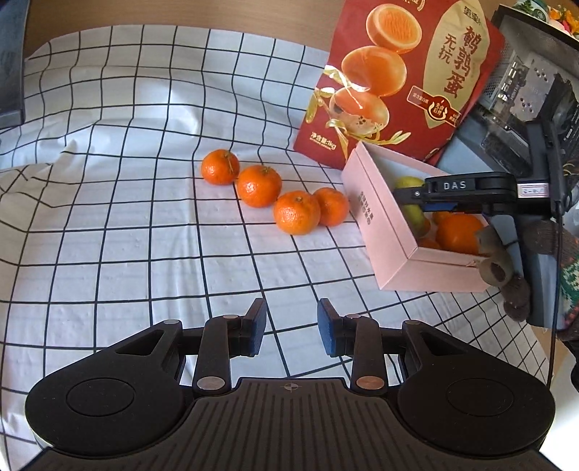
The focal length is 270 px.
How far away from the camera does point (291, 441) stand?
43mm

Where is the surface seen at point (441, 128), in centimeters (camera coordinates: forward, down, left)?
(35.2, -17.3, -23.8)

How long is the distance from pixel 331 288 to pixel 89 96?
37.3 cm

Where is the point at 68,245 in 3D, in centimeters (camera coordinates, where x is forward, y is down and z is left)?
(19.1, 0.6, 20.7)

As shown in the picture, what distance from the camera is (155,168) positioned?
295mm

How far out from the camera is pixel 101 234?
212 millimetres

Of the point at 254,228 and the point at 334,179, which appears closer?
the point at 254,228

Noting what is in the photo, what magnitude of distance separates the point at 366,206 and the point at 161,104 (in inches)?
11.16

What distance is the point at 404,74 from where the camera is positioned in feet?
0.959

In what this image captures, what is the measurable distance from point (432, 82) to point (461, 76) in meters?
0.059

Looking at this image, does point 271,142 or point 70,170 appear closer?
point 70,170

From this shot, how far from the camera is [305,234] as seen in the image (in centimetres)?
29.2

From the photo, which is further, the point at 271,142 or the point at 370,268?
the point at 271,142

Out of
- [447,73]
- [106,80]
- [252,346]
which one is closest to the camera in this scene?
[252,346]

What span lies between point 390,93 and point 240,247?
0.282 meters

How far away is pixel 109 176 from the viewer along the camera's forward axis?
26.2 cm

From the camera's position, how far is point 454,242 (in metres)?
0.308

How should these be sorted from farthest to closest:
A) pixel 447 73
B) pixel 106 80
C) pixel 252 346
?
1. pixel 447 73
2. pixel 106 80
3. pixel 252 346

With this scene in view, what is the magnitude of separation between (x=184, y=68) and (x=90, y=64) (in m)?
0.143

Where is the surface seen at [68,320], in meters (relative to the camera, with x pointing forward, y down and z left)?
(0.151, 0.063, 0.172)

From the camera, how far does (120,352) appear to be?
0.227 ft

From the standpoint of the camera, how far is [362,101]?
32.6 cm

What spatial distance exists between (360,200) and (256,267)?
16.3 centimetres
